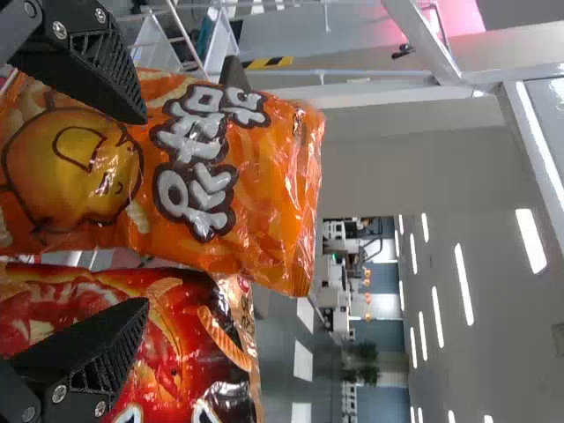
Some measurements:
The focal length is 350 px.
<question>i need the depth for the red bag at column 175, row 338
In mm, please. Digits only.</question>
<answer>179</answer>
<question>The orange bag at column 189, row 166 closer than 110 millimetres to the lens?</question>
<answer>No</answer>
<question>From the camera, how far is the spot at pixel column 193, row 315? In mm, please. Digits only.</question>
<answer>193</answer>
